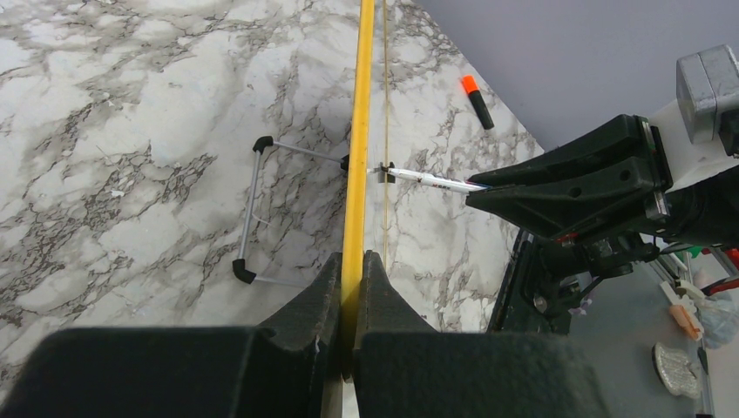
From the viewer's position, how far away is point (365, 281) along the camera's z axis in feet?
0.358

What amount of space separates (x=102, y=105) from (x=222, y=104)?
0.347 feet

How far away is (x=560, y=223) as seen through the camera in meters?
0.300

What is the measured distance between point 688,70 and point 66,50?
0.466 m

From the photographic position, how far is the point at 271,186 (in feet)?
1.274

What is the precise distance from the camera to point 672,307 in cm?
83.6

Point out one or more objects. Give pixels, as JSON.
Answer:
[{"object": "wire stand", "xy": [248, 213]}]

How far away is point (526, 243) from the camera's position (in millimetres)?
599

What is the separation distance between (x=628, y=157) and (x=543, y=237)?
0.090 metres

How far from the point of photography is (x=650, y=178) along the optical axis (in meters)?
0.239

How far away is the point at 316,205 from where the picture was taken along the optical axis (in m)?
0.412

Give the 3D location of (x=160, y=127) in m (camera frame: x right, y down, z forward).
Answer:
(-0.196, -0.079, 0.345)

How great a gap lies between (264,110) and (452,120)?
0.334 m

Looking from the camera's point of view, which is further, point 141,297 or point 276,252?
point 276,252

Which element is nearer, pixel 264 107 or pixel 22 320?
pixel 22 320

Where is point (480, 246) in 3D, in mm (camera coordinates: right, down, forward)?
(156, 49, 547)

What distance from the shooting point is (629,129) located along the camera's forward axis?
0.837 ft

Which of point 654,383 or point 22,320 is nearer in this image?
point 22,320
